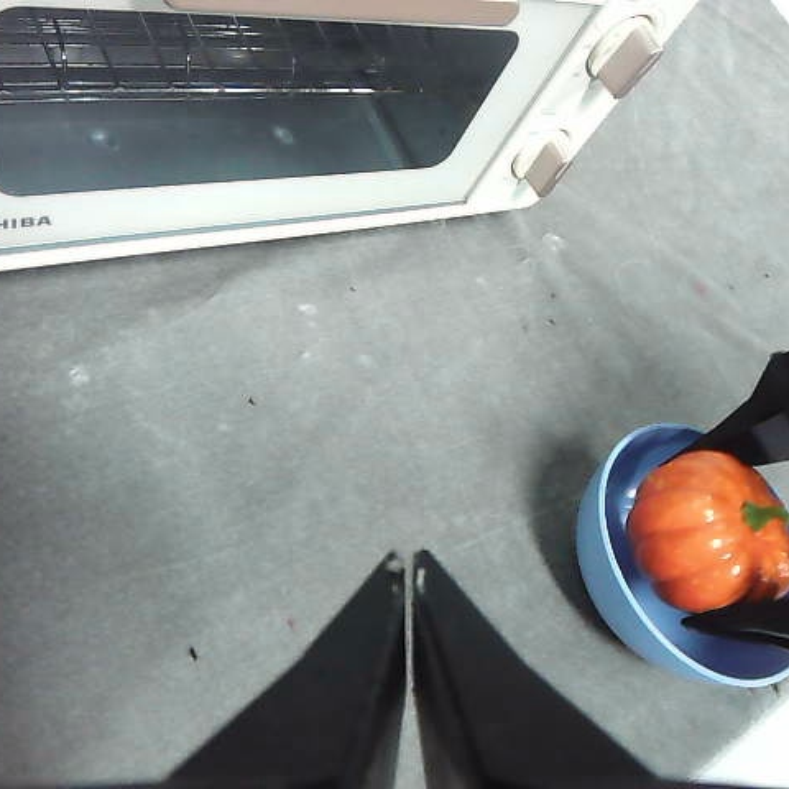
If this image were rotated 180 degrees, which side of the gripper would the pumpkin be on, right or left? -> left
If the camera image were mistakenly flipped horizontally, would the pumpkin appear to the left or right of the gripper? -> left
